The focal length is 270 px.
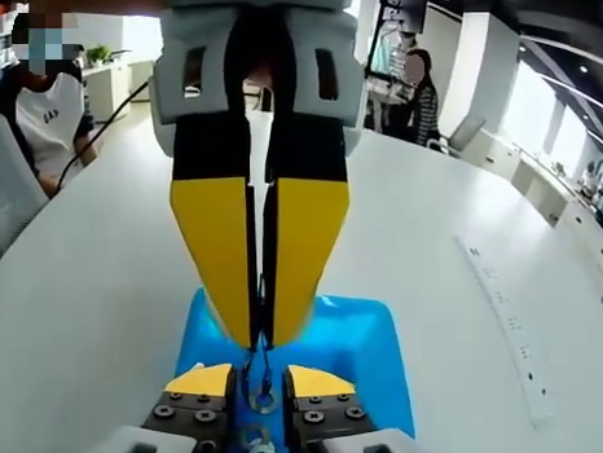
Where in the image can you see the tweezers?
[249,365]

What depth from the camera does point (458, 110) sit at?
3366 mm

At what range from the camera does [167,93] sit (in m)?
0.07

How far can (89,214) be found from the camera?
246 mm

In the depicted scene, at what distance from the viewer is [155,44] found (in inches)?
126.18

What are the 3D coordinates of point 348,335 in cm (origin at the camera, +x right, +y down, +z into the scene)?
(3.4, 7.4, 17.6)

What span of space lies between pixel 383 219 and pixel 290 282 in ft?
1.00

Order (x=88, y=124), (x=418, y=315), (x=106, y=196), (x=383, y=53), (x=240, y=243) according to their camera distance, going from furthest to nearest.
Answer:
(x=383, y=53), (x=88, y=124), (x=106, y=196), (x=418, y=315), (x=240, y=243)

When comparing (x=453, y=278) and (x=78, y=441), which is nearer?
(x=78, y=441)

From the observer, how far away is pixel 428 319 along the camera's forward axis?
233mm

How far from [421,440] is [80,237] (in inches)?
14.07

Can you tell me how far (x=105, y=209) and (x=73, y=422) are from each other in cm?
24.0

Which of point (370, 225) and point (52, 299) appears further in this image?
point (370, 225)

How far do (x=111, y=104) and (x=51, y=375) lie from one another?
3381mm

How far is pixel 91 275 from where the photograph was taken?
186 mm

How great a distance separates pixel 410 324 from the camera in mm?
224

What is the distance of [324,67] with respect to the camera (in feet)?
0.28

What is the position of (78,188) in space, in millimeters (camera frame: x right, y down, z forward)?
(-299, -59, 279)
